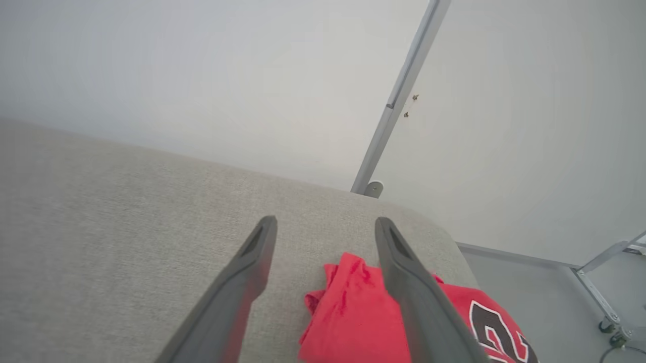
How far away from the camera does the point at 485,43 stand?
0.480m

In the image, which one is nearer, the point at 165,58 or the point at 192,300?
the point at 192,300

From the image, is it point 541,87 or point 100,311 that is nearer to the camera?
point 100,311

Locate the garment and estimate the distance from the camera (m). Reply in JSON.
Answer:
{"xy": [353, 318], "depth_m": 0.198}

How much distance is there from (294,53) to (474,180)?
576 millimetres

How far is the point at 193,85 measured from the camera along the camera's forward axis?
0.442m

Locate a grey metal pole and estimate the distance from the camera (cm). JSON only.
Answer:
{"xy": [398, 101], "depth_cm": 49.9}

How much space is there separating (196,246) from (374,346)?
18.6cm

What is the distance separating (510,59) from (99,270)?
2.387 ft

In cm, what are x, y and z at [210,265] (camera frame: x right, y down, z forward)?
(-10.6, 8.1, 23.6)

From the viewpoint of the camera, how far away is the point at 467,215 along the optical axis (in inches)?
29.85

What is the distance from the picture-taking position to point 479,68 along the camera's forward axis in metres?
0.510

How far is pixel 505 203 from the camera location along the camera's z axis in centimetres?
73.5

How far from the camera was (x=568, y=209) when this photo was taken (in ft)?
2.475

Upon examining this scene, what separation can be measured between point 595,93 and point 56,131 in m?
1.043

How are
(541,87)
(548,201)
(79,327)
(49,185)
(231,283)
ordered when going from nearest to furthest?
(231,283) < (79,327) < (49,185) < (541,87) < (548,201)

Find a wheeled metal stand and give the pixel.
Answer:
[610, 323]

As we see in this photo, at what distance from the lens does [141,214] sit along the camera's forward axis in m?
0.259

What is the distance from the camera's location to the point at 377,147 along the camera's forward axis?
0.559m

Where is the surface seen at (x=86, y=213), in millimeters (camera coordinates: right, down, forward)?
(-237, 32, 242)
